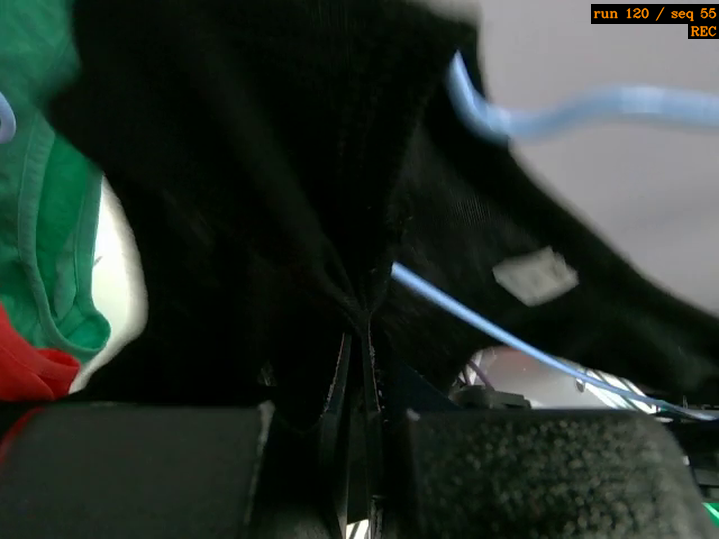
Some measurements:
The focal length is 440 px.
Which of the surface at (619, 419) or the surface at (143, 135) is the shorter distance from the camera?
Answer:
Closer: the surface at (619, 419)
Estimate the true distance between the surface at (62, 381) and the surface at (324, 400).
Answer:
I get 12.1 inches.
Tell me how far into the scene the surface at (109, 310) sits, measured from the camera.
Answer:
The depth is 16.3 inches.
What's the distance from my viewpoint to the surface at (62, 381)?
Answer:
Roughly 12.1 inches from the viewpoint.
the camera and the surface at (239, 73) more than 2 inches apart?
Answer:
Yes.
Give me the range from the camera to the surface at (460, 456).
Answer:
Its depth is about 1.2 inches.
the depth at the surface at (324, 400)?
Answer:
3.2 inches.
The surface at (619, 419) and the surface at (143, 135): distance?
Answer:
That's roughly 4.9 inches.
